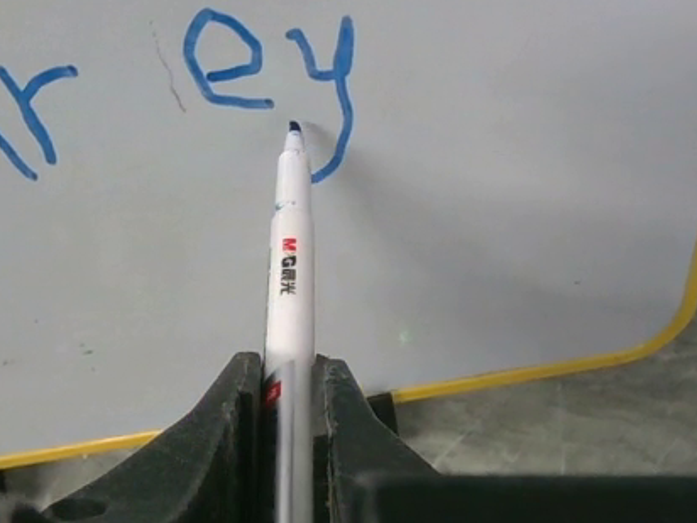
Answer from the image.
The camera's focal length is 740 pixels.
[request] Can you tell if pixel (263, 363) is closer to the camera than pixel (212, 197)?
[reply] yep
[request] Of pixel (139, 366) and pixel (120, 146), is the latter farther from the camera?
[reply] nope
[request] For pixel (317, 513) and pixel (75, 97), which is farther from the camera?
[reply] pixel (75, 97)
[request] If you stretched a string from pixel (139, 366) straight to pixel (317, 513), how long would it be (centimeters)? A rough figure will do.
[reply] 15 cm
